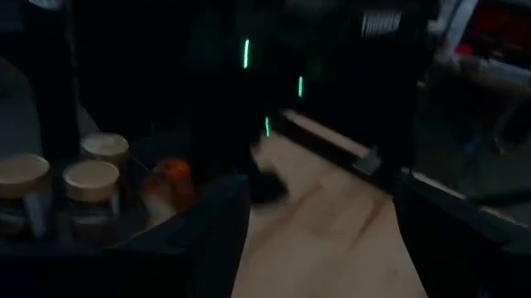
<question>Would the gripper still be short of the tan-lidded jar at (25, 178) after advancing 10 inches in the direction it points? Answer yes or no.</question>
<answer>no</answer>
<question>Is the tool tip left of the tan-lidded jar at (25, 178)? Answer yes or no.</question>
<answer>no</answer>
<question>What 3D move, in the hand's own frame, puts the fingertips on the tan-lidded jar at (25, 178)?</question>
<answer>left: 13.1 inches, down: 4.4 inches, forward: 8.4 inches</answer>
